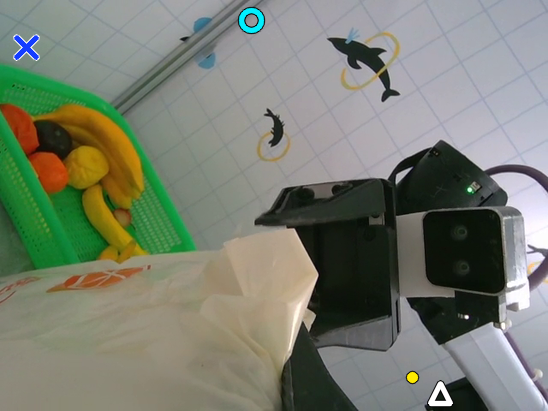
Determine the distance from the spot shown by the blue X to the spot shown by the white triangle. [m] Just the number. 0.818
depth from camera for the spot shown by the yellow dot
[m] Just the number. 0.751
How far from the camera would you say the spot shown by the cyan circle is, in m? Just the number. 0.744
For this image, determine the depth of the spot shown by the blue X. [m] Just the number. 0.547
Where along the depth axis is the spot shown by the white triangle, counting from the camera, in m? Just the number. 0.444
